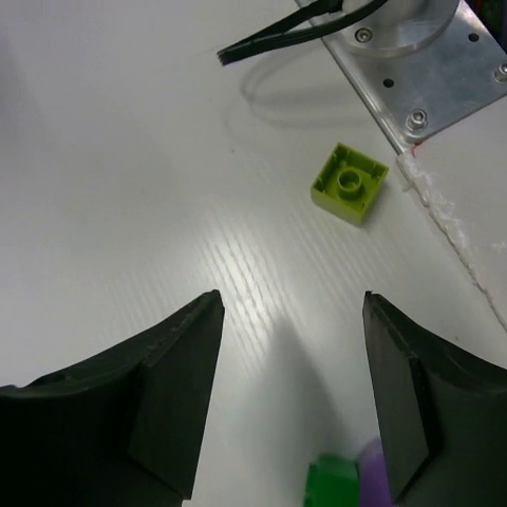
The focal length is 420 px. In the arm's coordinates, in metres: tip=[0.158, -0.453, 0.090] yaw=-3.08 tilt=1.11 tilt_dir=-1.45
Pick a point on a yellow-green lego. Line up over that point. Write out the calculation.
Yellow-green lego: pixel (346, 185)
Going straight down, the gripper lands at: (314, 322)
Error right in the image ≈ 0.021 m
Error up in the image ≈ 0.075 m
Image right, in the arm's axes = (cos(yaw), sin(yaw)) = (cos(-3.08), sin(-3.08)) = (-0.998, -0.062)
Image up, in the arm's axes = (-sin(yaw), cos(yaw)) = (0.062, -0.998)
Move = error right · image right + error up · image up = 0.021 · (-0.998, -0.062) + 0.075 · (0.062, -0.998) = (-0.016, -0.076) m
New position = tip + move = (0.158, -0.453) + (-0.016, -0.076) = (0.142, -0.529) m
Length of the move = √((-0.016)² + (-0.076)²) = 0.078 m
Lined up to begin with (within 0.02 m)? 0.078 ≥ 0.02, so no
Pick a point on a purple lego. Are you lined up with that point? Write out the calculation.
Purple lego: pixel (373, 459)
Going straight down, the gripper lands at: (314, 322)
Error right in the image ≈ 0.029 m
Error up in the image ≈ -0.068 m
Image right, in the arm's axes = (cos(yaw), sin(yaw)) = (cos(-3.08), sin(-3.08)) = (-0.998, -0.062)
Image up, in the arm's axes = (-sin(yaw), cos(yaw)) = (0.062, -0.998)
Move = error right · image right + error up · image up = 0.029 · (-0.998, -0.062) + (-0.068) · (0.062, -0.998) = (-0.033, 0.066) m
New position = tip + move = (0.158, -0.453) + (-0.033, 0.066) = (0.125, -0.387) m
Length of the move = √((-0.033)² + 0.066²) = 0.074 m
Lined up (within 0.02 m)? 0.074 ≥ 0.02, so no
